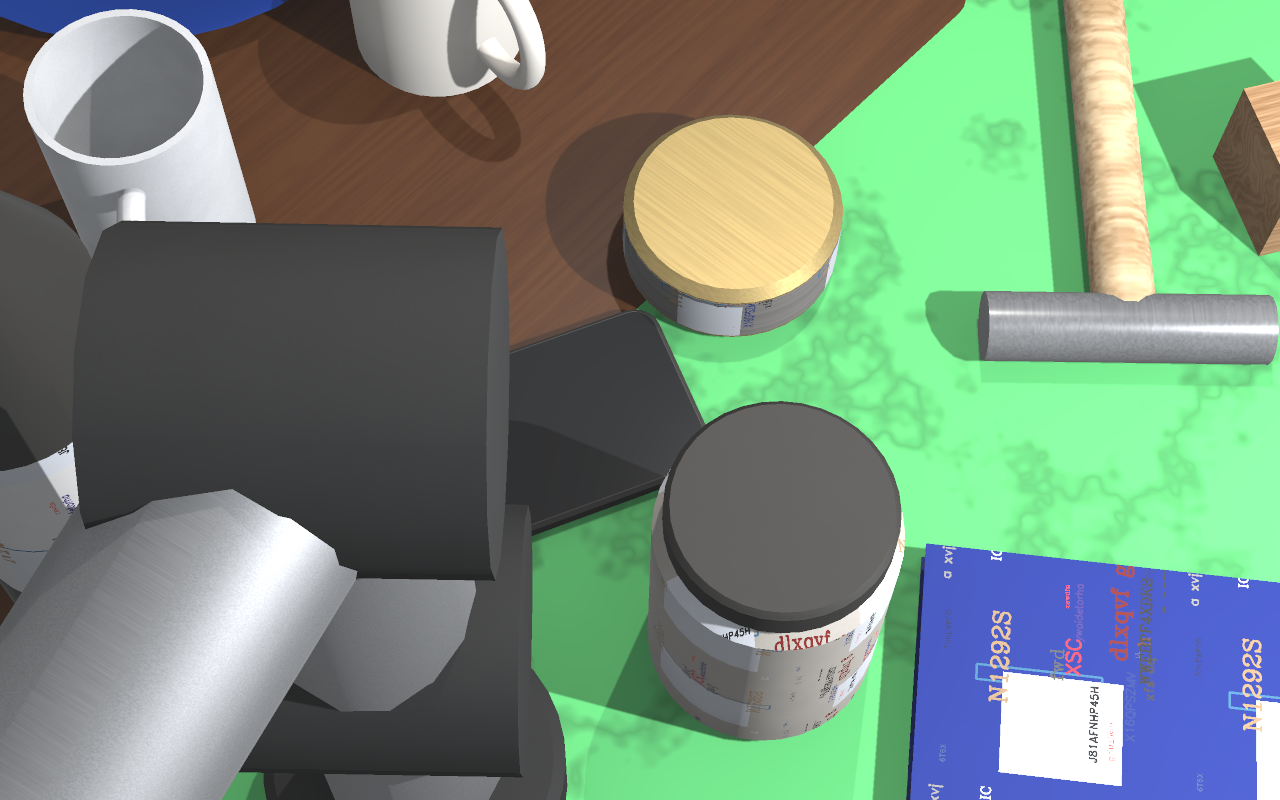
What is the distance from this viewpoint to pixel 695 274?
0.81 metres

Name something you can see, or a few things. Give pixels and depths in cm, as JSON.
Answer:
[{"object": "mug", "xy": [131, 110], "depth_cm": 82.7}, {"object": "jar", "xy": [772, 568], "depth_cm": 66.9}]

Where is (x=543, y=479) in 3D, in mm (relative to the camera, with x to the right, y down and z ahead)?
(-36, 30, 805)

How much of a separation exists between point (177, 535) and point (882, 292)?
1.493 feet

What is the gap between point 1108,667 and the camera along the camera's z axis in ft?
2.52

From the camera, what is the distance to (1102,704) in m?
0.76

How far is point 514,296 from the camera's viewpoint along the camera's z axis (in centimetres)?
84.8

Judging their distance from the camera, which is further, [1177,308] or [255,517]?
[1177,308]

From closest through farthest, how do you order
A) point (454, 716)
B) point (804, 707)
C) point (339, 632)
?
point (339, 632)
point (454, 716)
point (804, 707)

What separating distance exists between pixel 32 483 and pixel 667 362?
261mm

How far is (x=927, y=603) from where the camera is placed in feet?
2.55

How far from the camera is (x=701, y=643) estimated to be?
2.286 feet

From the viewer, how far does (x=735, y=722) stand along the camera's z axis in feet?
2.46

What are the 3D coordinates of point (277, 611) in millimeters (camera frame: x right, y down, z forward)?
(-76, 44, 452)

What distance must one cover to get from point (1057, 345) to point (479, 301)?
0.42 metres

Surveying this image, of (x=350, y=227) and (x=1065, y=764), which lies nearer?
(x=350, y=227)

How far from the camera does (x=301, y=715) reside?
0.59 meters

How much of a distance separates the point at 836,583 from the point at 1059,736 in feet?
0.46
